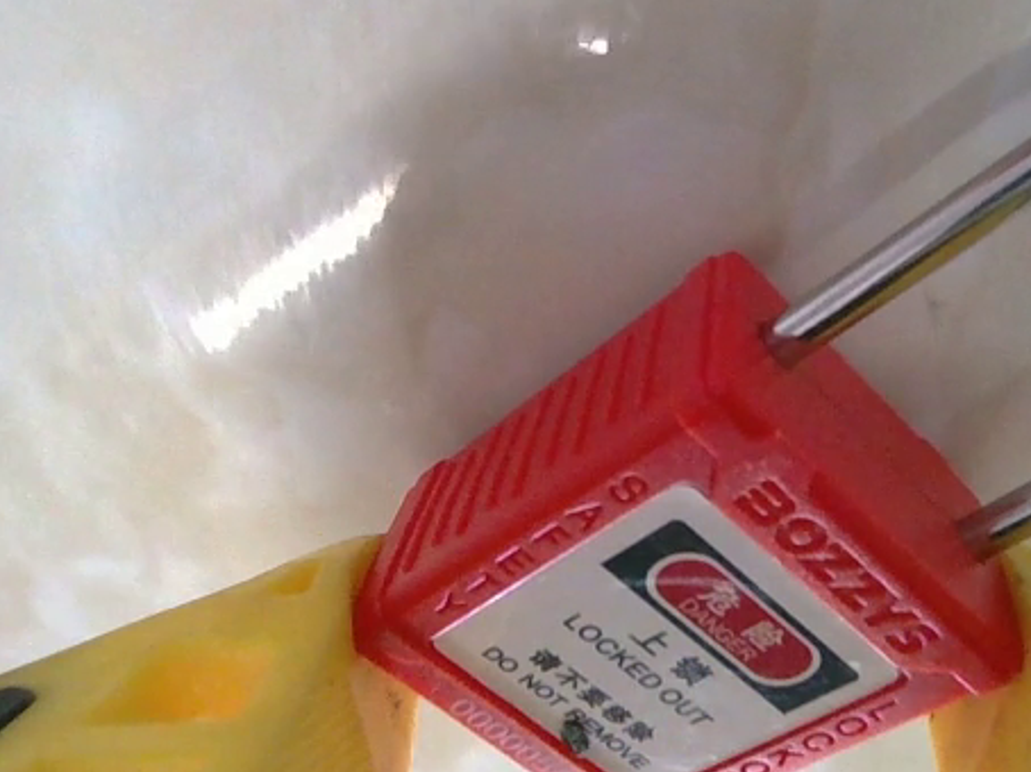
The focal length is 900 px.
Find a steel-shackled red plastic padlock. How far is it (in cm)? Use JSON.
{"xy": [702, 573], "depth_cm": 6.9}
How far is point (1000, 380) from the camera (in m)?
0.09
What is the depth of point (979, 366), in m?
0.08
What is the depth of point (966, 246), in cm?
7.6
